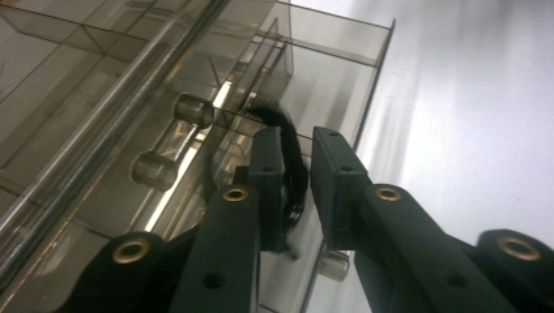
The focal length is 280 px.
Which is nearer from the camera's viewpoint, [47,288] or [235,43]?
[47,288]

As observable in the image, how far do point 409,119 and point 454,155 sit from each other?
3.6 centimetres

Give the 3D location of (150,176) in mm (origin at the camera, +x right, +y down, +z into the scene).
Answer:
(-39, 6, 88)

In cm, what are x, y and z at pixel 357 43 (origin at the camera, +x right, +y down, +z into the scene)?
(6.6, -9.3, 23.3)

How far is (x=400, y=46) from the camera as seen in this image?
228mm

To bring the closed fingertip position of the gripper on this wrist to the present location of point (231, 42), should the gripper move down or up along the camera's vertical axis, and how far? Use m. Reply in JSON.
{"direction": "up", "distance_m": 0.051}

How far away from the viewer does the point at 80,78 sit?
5.31 inches

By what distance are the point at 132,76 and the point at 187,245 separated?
0.056m

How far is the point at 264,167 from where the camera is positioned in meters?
0.083

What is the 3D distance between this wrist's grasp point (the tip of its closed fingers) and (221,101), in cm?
4.7

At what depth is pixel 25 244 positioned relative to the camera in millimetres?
66

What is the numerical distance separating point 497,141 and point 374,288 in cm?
16.8

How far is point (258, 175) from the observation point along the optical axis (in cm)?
8.0

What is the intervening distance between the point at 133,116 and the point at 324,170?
0.059m

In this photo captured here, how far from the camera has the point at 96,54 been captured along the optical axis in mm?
141

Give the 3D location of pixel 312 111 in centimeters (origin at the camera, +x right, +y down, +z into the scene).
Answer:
(2.6, -3.2, 20.4)

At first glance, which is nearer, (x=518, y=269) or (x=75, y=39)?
(x=518, y=269)

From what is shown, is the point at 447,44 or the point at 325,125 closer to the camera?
the point at 325,125

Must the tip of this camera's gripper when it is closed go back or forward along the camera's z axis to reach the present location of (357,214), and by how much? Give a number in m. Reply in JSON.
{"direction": "back", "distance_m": 0.033}

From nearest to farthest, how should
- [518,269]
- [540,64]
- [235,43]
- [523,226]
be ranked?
[518,269] < [235,43] < [523,226] < [540,64]

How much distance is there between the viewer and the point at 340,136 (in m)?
0.102

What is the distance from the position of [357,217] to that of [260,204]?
0.089 feet

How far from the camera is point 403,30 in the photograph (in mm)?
236

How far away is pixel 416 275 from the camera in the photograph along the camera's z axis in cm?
5.1

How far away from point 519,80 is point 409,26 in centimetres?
9.0

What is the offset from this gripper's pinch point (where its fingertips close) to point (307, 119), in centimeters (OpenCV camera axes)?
(1.2, -2.8, 8.9)

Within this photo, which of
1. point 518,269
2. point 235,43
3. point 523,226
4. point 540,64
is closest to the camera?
point 518,269
